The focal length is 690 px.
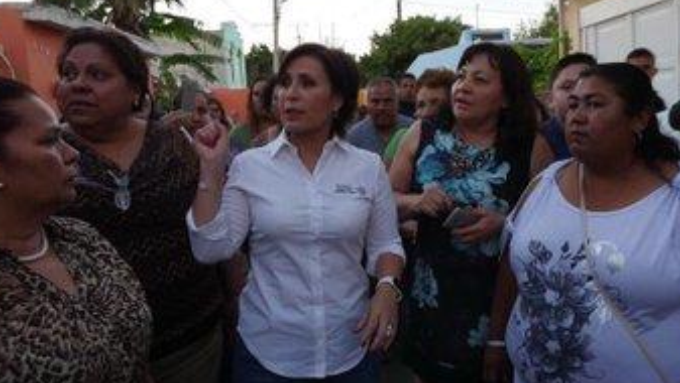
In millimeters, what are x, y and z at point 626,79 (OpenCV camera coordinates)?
(860, -336, 2021)

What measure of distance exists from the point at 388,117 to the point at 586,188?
3.19 meters

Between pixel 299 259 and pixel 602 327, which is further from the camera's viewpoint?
pixel 299 259

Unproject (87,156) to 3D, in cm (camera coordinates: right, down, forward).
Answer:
(-82, -12, 230)

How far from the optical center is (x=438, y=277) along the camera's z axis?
268cm

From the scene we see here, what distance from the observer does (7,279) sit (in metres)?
1.43

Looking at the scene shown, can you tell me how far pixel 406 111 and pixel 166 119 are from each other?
5.40 meters

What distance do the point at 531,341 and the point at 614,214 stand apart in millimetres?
450

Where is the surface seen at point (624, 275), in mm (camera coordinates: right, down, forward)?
(765, 225, 1813)

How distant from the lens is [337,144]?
8.09 feet

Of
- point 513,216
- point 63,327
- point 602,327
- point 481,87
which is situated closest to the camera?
point 63,327

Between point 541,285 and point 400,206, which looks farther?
point 400,206

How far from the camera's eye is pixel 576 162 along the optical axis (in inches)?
85.4

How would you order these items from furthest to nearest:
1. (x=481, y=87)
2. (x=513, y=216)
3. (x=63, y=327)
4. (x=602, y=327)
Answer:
(x=481, y=87) → (x=513, y=216) → (x=602, y=327) → (x=63, y=327)

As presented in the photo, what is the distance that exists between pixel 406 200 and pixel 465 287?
417mm

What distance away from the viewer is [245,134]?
562 centimetres

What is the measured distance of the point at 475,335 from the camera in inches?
103

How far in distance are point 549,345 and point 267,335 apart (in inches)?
35.7

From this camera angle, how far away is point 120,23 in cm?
1195

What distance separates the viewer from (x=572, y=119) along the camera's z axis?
2.03 metres

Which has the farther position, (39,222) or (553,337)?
(553,337)

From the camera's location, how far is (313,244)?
230 centimetres

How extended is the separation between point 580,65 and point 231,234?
2575 mm
